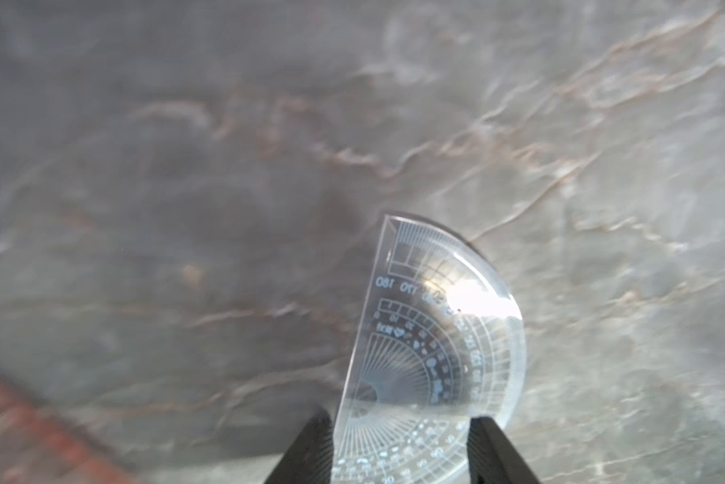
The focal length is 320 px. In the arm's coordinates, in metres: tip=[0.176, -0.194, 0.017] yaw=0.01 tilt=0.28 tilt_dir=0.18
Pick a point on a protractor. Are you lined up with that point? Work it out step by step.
Protractor: pixel (428, 357)
Spot straight below the gripper: (388, 416)
Offset right in the picture ≈ 0.012 m
Offset up in the picture ≈ 0.020 m
Picture right, in the arm's axes = (cos(yaw), sin(yaw)) = (cos(0.01), sin(0.01)) = (1.000, 0.010)
Picture up, in the arm's axes = (-sin(yaw), cos(yaw)) = (-0.010, 1.000)
Move = offset right × picture right + offset up × picture up = 0.012 × (1.000, 0.010) + 0.020 × (-0.010, 1.000) = (0.012, 0.020) m
New position = tip + move = (0.176, -0.194) + (0.012, 0.020) = (0.188, -0.174) m
Distance to move = √(0.012² + 0.020²) = 0.023 m
Lined up (within 0.02 m)? 0.023 ≥ 0.02, so no
